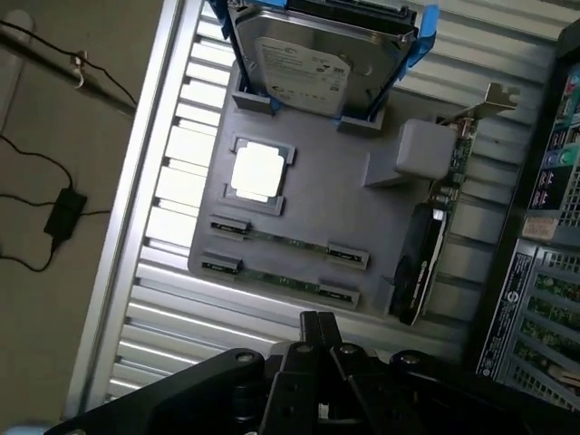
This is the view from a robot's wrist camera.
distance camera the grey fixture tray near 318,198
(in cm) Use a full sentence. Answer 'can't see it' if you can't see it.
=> The range from the camera to the grey fixture tray near 318,198 is 33.0 cm.
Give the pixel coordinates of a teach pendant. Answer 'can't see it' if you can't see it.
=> can't see it
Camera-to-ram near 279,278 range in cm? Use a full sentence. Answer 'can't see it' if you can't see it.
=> The ram near 279,278 appears at a camera distance of 33.5 cm.
